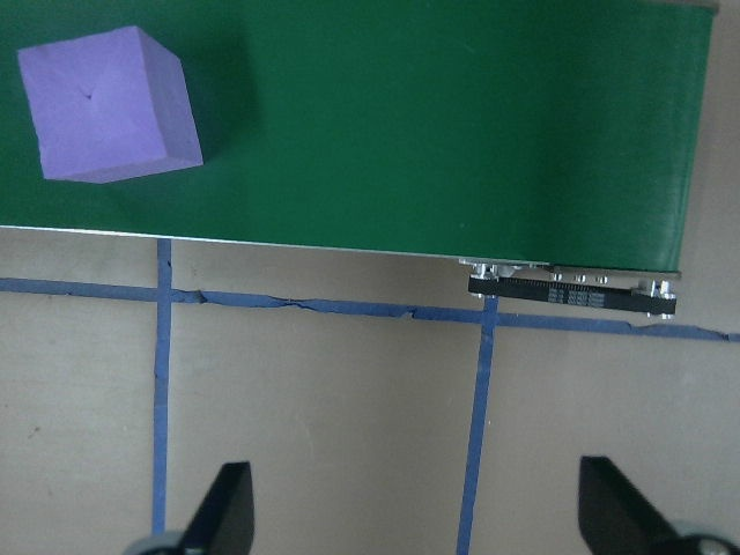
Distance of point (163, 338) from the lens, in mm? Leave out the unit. 397
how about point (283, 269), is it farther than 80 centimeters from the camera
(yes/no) No.
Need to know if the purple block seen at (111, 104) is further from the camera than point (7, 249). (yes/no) No.
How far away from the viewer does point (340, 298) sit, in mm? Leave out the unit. 395
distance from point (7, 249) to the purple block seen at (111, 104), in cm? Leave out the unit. 20.0
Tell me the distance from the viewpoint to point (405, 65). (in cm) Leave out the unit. 30.2
